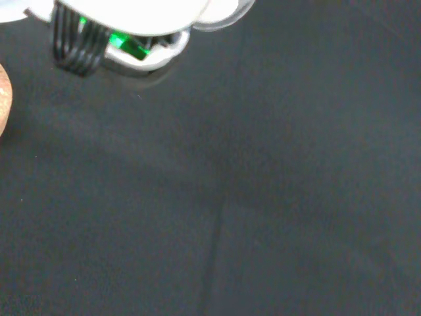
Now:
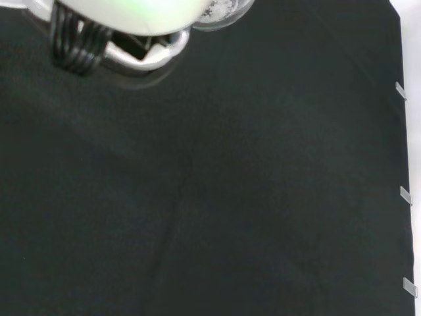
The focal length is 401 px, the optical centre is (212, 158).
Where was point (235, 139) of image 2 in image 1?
[271, 131]
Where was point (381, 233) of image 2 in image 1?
out of view
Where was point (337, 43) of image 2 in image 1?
[366, 15]
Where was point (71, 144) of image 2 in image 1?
[105, 163]
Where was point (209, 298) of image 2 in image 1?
[272, 298]
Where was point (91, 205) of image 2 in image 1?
[134, 219]
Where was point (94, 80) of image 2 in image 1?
[117, 98]
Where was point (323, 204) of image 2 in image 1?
[382, 183]
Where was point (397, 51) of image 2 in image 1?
out of view
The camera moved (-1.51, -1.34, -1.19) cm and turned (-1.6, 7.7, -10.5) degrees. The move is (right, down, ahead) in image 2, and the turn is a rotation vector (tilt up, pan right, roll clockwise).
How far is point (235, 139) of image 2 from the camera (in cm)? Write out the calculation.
In image 1: (271, 131)
Lens distortion: small
Without the rotation = (271, 131) rotated by (1.6, -7.7, 10.5) degrees = (222, 126)
Disparity in x = 222 - 235 = -13 px
Pixels from centre = 222 - 212 = 10 px
Depth = (focal length * move right - pixels from centre * move ahead) / disparity = (401 * (-1.51) - 10 * (-1.19)) / (-13) = (-605.51 - (-11.9)) / (-13) = -593.61 / (-13) = 45.7 cm
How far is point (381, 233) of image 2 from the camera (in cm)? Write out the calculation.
In image 1: out of view, so can't triangulate
Depth ≈ 65.3 cm
